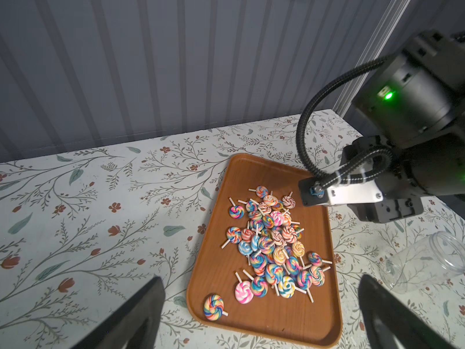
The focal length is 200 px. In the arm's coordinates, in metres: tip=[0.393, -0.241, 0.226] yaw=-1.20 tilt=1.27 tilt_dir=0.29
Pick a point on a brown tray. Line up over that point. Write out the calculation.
Brown tray: pixel (216, 242)
Going straight down, the gripper lands at: (220, 346)
Error right in the picture ≈ -0.023 m
Error up in the picture ≈ 0.120 m
Picture right, in the arm's axes = (cos(yaw), sin(yaw)) = (cos(-1.20), sin(-1.20)) = (0.362, -0.932)
Picture up, in the arm's axes = (-sin(yaw), cos(yaw)) = (0.932, 0.362)
Move = error right × picture right + error up × picture up = -0.023 × (0.362, -0.932) + 0.120 × (0.932, 0.362) = (0.104, 0.065) m
Target = tip + move = (0.393, -0.241) + (0.104, 0.065) = (0.497, -0.176) m
Length of the move = √(0.104² + 0.065²) = 0.123 m
Lined up before the move (within 0.02 m)? 0.123 ≥ 0.02, so no
